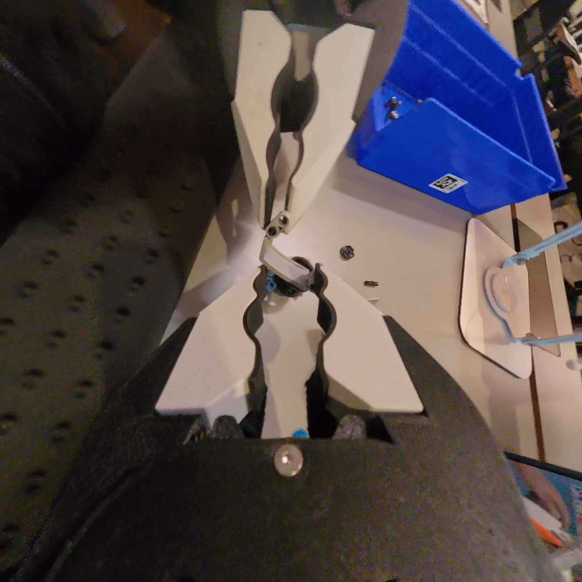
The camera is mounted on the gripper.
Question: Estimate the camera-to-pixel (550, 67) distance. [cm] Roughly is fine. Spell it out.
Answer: One hundred eighty-seven centimetres

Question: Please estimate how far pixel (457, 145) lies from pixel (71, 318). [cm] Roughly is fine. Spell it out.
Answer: Thirty-eight centimetres

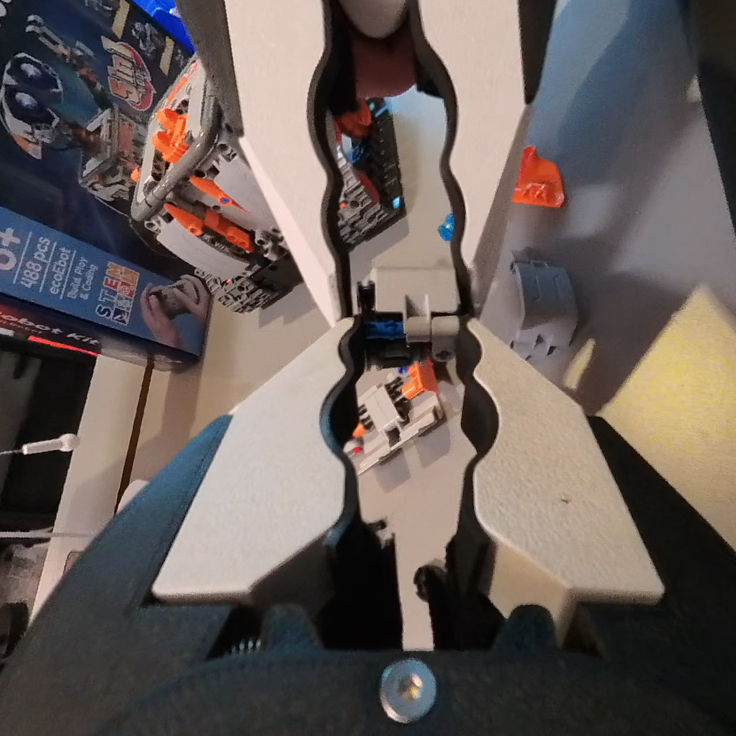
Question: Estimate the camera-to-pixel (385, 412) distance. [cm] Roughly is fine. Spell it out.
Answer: Twenty-five centimetres

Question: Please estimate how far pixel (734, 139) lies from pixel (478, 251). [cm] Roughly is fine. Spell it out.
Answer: Twelve centimetres

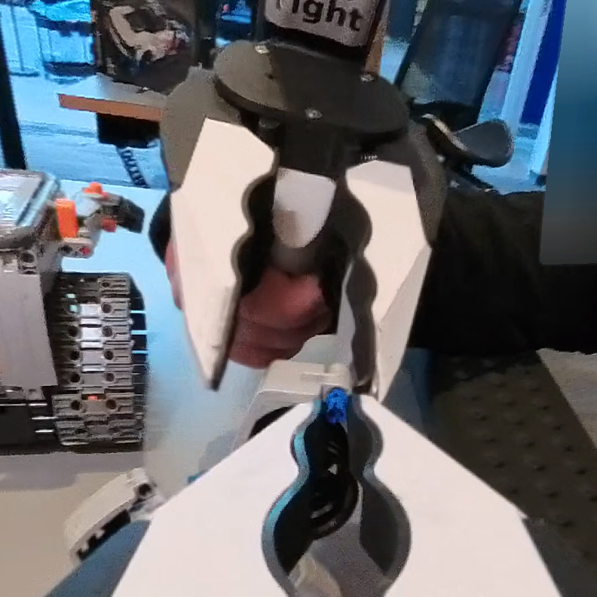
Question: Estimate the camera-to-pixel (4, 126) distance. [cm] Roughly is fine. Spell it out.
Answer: One hundred sixty-one centimetres

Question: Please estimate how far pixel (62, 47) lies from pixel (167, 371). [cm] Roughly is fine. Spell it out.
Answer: Five hundred thirty-eight centimetres

